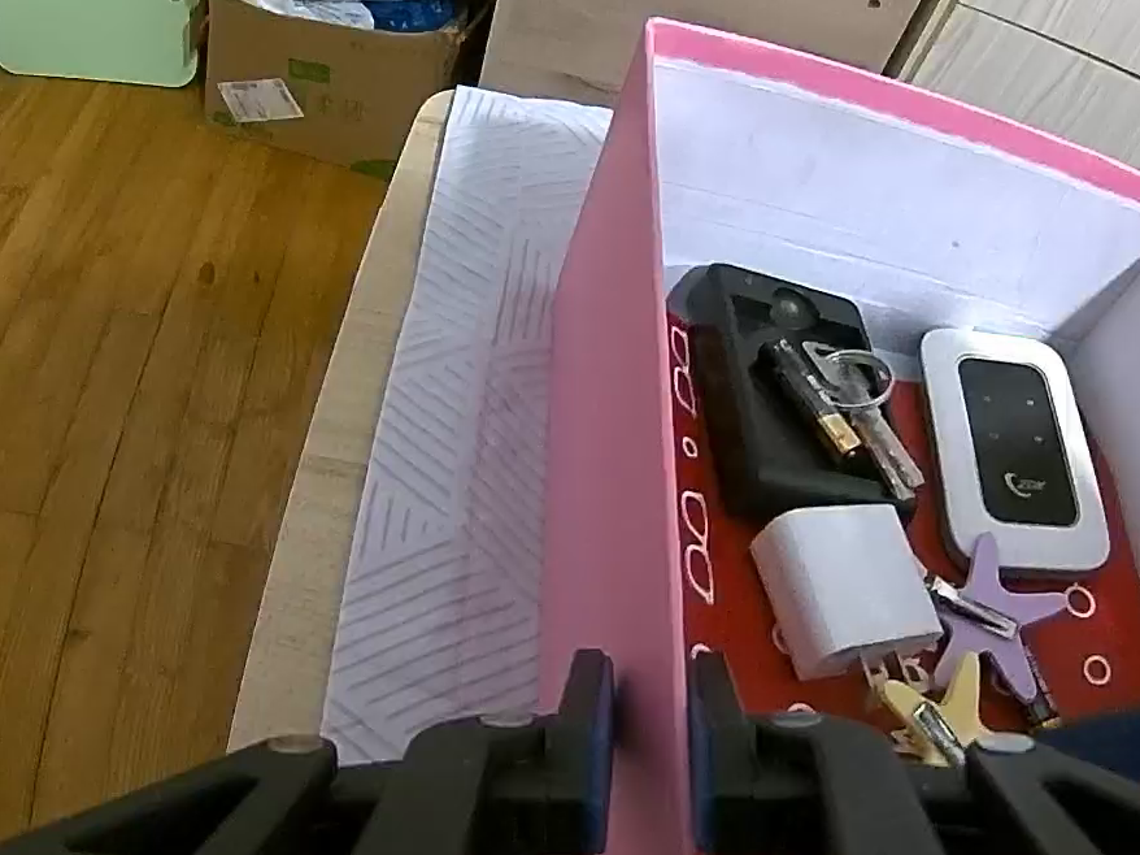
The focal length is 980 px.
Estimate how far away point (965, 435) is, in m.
0.315
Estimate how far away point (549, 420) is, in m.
0.287
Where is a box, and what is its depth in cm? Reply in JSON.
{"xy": [321, 89], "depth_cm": 120.9}
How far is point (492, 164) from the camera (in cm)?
35.5
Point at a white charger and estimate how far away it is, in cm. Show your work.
Position in the image: (840, 576)
Edge pixels: (820, 507), (869, 661)
Span in the image = sqrt((869 - 820)**2 + (661 - 507)**2) = 162 px
Physical span ~ 4.4 cm
Depth = focal length * physical span / span in the image = 980 * 4.4 / 162 = 26.6 cm
